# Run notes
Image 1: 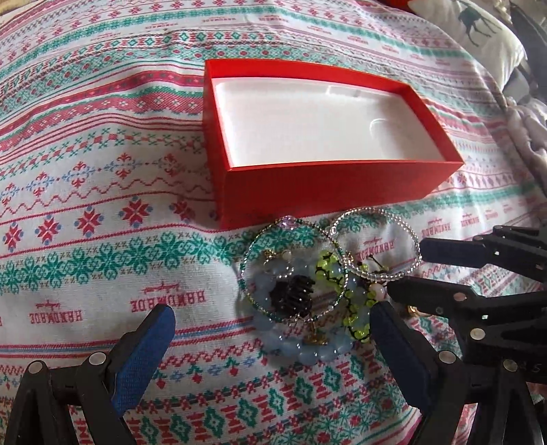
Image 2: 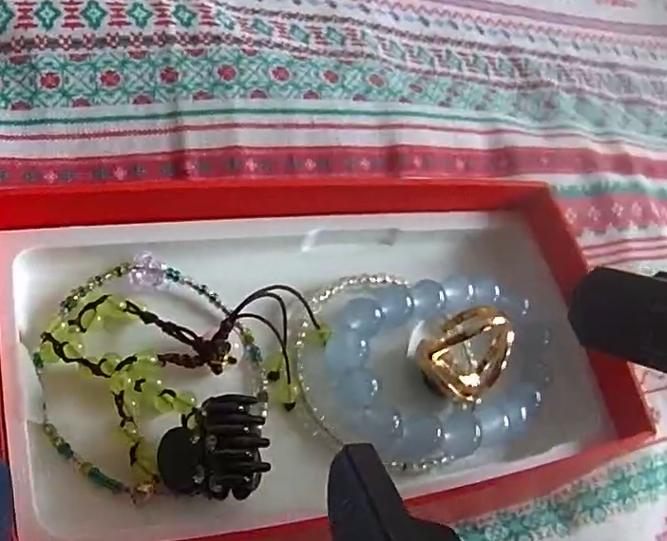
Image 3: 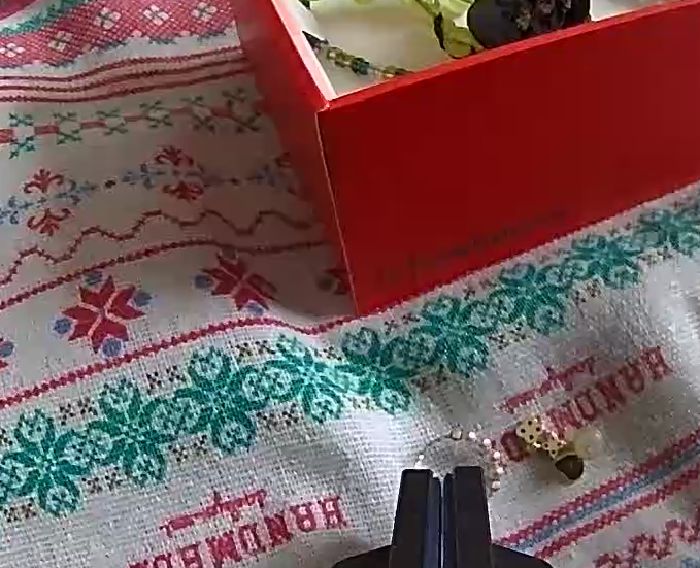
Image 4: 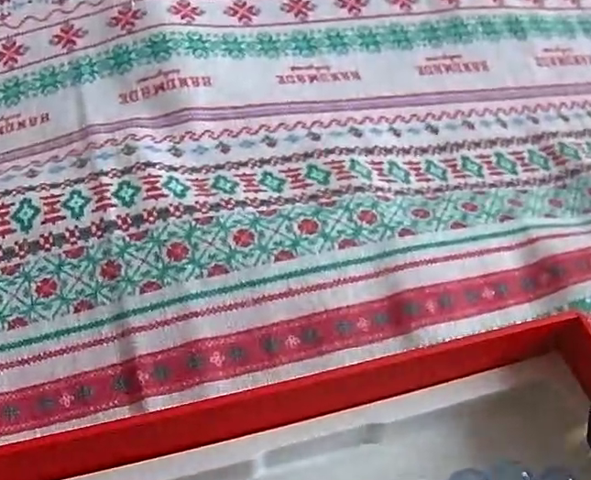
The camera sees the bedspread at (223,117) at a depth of 28.1 cm.
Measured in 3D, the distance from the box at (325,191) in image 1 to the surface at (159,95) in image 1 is 14.5 cm.
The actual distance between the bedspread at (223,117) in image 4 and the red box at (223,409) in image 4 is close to 16.7 cm.
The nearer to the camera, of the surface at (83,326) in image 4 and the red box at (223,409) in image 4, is the red box at (223,409) in image 4.
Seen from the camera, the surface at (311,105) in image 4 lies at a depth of 29.7 cm.
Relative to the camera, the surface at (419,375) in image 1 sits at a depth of 6.1 cm.
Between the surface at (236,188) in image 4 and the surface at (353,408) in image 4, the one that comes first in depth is the surface at (353,408) in image 4.
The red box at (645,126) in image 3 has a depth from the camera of 13.7 cm.
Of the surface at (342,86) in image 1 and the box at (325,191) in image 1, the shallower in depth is the box at (325,191) in image 1.
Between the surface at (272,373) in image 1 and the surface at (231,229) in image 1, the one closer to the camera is the surface at (272,373) in image 1.
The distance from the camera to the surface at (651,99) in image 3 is 13.1 cm.
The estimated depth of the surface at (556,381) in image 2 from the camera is 21.2 cm.
